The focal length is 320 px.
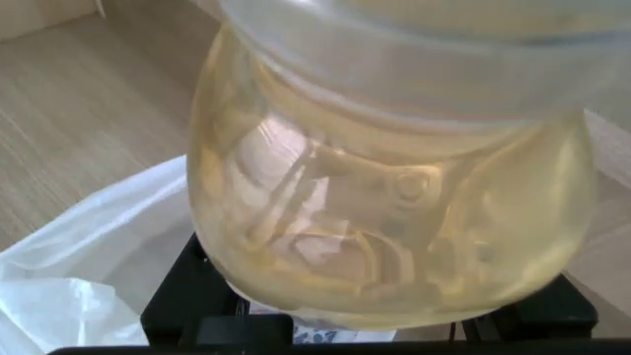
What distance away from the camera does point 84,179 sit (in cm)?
35.2

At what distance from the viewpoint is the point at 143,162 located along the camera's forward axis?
37.9 centimetres

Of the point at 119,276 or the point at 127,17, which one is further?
the point at 127,17

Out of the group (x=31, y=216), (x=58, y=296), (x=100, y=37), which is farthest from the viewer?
(x=100, y=37)

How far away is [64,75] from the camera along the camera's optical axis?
16.42 inches

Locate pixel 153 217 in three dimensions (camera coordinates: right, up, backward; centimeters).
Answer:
(-13.8, -3.6, -27.5)

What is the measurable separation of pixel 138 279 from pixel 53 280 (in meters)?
0.055

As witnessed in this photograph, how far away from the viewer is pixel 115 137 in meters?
0.387

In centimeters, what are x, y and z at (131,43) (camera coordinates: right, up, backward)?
(-27.1, 19.6, -47.3)

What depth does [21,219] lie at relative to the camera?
31.6cm

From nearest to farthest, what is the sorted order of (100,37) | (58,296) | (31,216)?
(58,296) → (31,216) → (100,37)

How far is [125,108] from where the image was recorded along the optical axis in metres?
0.412

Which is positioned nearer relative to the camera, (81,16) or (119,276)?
(119,276)

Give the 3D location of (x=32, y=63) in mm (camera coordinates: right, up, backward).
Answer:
(-367, 146, -414)

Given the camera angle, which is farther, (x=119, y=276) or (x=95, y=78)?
(x=95, y=78)

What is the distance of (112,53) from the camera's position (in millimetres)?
455

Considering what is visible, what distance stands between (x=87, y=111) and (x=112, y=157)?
0.078 metres

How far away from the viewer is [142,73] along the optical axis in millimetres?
448

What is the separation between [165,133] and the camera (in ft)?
1.333

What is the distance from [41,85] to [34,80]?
0.48 inches

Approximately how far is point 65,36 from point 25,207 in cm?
26.9

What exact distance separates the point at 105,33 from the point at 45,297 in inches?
16.04

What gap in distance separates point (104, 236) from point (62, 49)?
1.103ft
